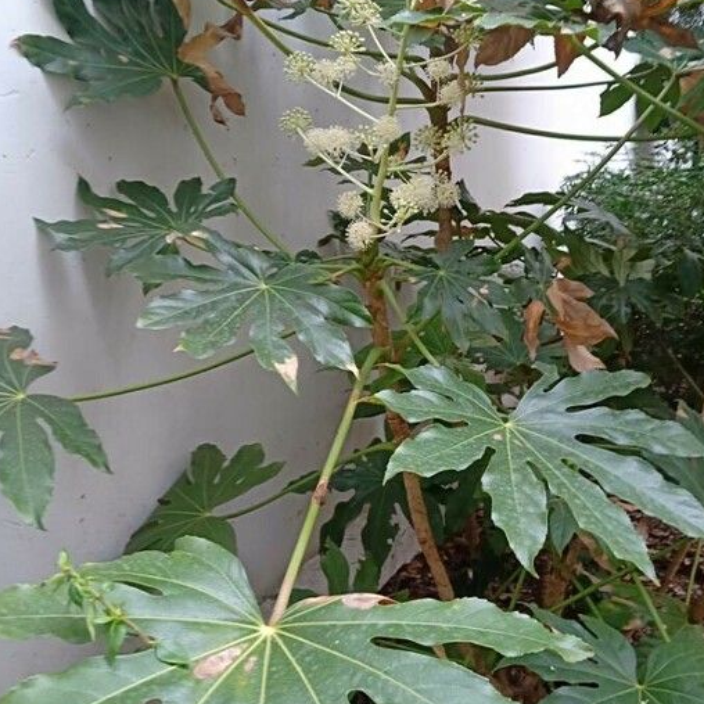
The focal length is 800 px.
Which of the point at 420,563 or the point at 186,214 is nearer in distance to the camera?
the point at 186,214

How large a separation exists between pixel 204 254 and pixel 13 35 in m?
0.39

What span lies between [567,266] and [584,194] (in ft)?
2.65

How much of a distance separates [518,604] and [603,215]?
2.37 ft

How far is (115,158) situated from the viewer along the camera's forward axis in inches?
42.3

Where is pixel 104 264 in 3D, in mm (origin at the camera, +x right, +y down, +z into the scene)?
(-331, -118, 1070)

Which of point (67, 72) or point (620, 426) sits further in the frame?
point (67, 72)

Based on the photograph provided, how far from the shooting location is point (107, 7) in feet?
3.37

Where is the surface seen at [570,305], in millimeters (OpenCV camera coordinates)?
(289, -62, 1048)

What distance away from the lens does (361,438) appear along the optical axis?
169cm

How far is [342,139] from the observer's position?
93 centimetres

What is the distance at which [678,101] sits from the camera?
108 centimetres

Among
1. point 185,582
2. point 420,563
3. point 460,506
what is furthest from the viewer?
point 420,563

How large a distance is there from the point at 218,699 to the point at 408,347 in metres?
0.62

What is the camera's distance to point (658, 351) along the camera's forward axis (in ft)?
6.07

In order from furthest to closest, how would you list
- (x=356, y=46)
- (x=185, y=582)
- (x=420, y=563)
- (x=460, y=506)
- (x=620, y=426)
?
1. (x=420, y=563)
2. (x=460, y=506)
3. (x=356, y=46)
4. (x=620, y=426)
5. (x=185, y=582)

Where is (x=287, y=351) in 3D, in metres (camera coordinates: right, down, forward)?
(-0.06, 0.00, 0.79)

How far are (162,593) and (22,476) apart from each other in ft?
0.80

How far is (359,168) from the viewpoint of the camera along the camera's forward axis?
1.15m

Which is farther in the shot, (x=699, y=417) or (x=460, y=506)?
(x=460, y=506)

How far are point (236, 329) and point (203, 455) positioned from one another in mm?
434

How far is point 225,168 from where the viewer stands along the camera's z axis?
125 cm

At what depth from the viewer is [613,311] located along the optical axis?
138cm
